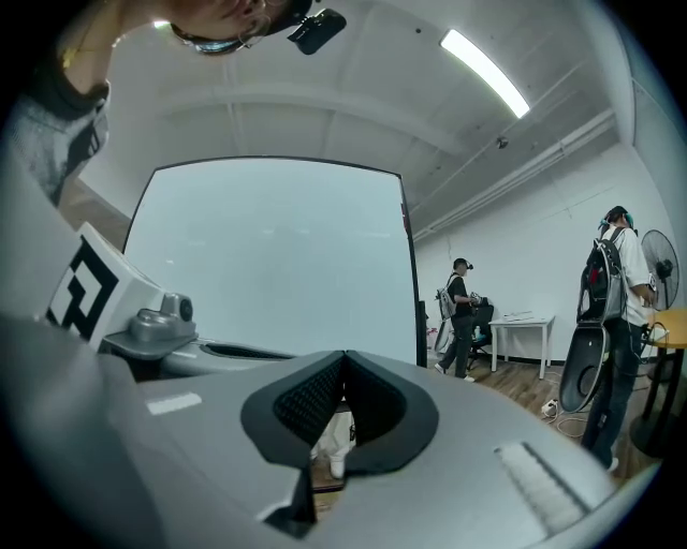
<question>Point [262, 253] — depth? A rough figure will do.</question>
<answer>roughly 489 millimetres</answer>
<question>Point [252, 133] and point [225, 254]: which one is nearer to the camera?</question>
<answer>point [225, 254]</answer>
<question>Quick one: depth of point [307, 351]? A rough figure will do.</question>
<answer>roughly 459 millimetres</answer>
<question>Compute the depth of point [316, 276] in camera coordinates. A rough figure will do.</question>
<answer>roughly 514 millimetres</answer>
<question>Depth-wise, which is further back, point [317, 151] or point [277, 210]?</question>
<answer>point [317, 151]</answer>
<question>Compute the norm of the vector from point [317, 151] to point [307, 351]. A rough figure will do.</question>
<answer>roughly 3489 millimetres</answer>
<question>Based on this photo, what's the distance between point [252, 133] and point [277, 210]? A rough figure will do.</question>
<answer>roughly 3198 millimetres</answer>
